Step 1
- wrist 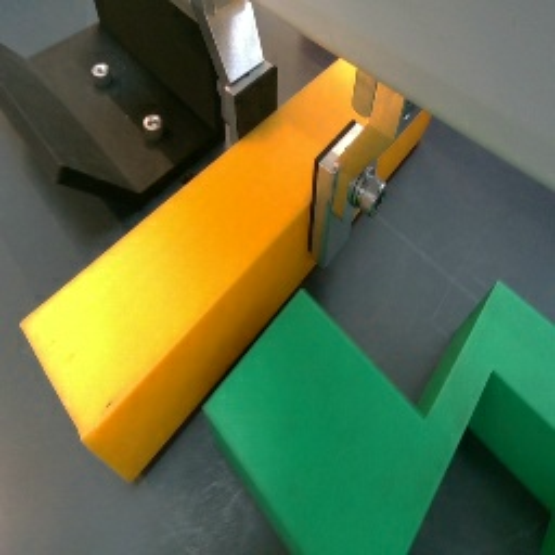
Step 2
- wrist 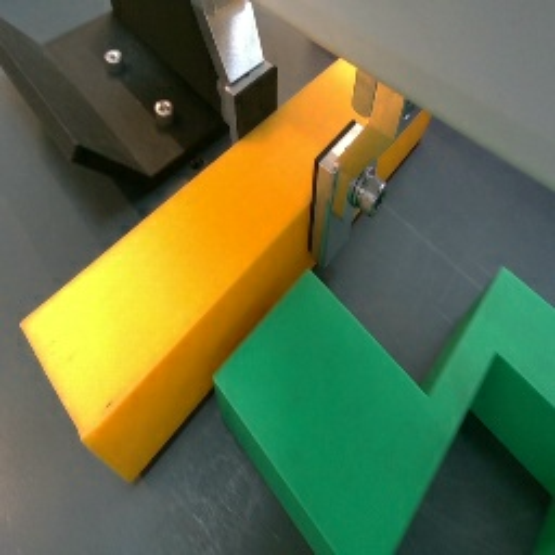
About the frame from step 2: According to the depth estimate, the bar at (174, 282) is 104 mm from the camera.
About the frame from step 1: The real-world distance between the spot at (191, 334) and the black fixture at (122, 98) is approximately 147 mm.
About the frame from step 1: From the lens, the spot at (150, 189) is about 168 mm away.
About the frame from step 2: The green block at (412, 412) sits 101 mm from the camera.
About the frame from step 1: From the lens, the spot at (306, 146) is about 131 mm away.
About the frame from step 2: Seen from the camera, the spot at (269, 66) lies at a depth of 131 mm.
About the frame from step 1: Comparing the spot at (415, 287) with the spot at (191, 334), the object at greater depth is the spot at (415, 287).
